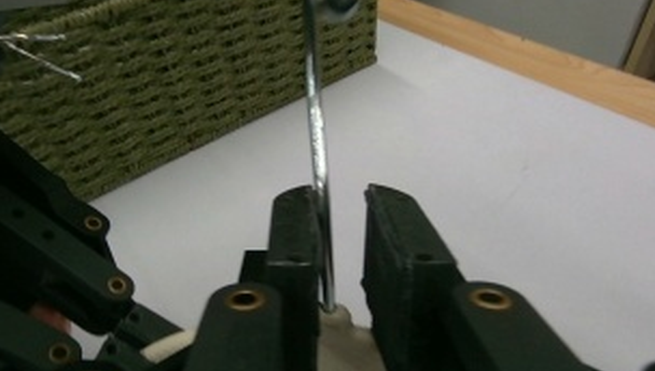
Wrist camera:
Judging by eye, point column 544, row 14 is 140 cm from the camera.
Between point column 479, row 216 and point column 197, row 169, the lens is nearest to point column 479, row 216.
The camera depth at point column 472, row 102 is 38 cm.
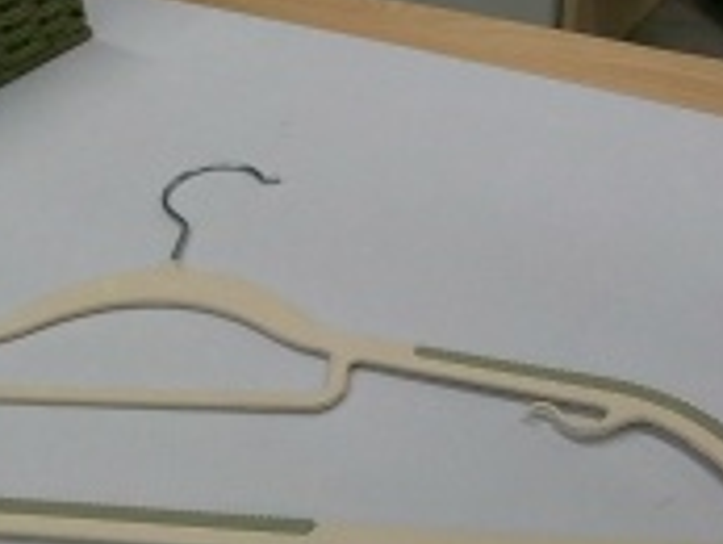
Judging by eye, point column 273, row 441 is 29 cm from the camera.
Between point column 307, row 60 and point column 599, row 424, the lens is nearest to point column 599, row 424.
The camera depth at point column 670, row 182 is 39 cm.
